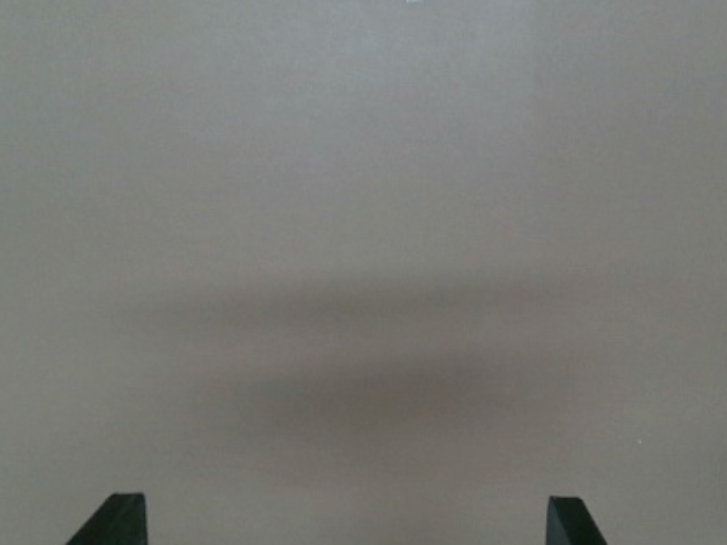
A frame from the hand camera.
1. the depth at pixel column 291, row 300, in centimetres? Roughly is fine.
58
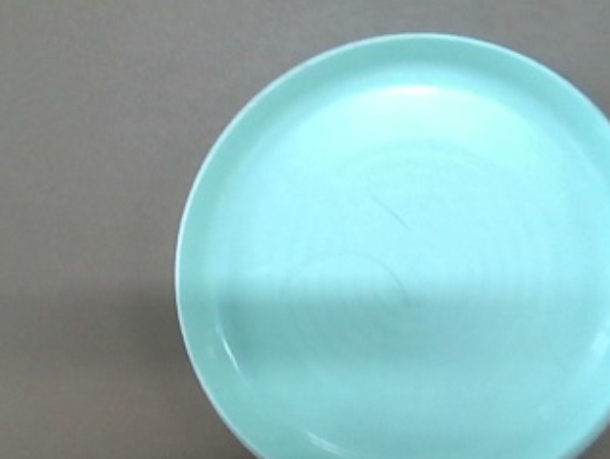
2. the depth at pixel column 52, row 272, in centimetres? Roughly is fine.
31
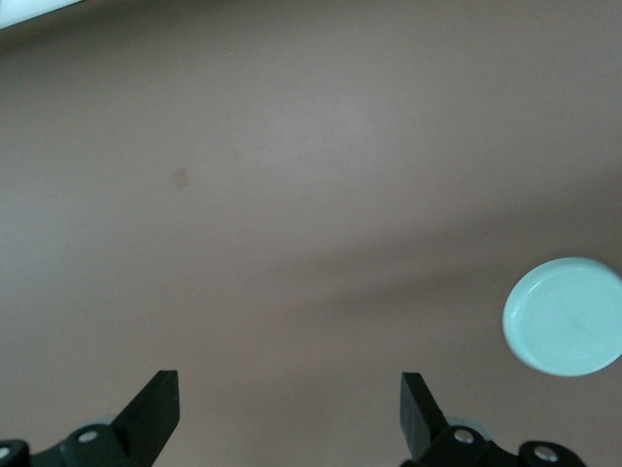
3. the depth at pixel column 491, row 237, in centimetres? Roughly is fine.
55
